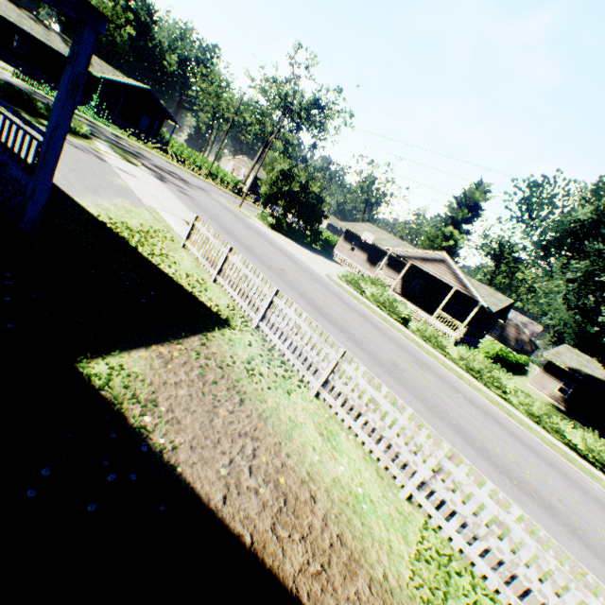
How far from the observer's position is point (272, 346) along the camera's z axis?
772 centimetres

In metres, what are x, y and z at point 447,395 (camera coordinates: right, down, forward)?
(6.02, 3.86, 12.55)

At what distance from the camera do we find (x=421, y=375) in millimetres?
13055

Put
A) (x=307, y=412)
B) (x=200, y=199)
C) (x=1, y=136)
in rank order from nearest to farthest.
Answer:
(x=307, y=412) < (x=1, y=136) < (x=200, y=199)

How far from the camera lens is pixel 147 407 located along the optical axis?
4133 millimetres

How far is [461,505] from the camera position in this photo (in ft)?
19.5

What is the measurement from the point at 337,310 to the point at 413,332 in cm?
874

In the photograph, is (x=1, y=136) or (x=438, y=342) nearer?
(x=1, y=136)

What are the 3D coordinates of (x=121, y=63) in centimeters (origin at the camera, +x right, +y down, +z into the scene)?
(-4672, -6160, 7806)

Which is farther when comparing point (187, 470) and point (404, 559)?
point (404, 559)

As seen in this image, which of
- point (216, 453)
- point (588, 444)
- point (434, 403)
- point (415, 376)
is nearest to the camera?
point (216, 453)

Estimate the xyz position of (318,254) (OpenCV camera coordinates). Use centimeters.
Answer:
(182, -556, 3525)

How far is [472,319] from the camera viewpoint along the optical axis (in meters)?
30.8

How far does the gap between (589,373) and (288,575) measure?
39031 millimetres

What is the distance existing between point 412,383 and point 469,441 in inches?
104

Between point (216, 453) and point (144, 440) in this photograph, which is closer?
point (144, 440)

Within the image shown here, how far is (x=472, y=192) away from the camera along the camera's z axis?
140ft

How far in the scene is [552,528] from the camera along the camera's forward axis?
24.1ft

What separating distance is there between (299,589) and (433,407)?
847cm

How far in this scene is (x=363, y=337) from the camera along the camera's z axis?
44.6 ft

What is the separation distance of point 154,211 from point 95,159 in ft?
22.8

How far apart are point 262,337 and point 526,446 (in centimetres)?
1194

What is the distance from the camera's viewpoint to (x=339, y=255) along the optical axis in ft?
137
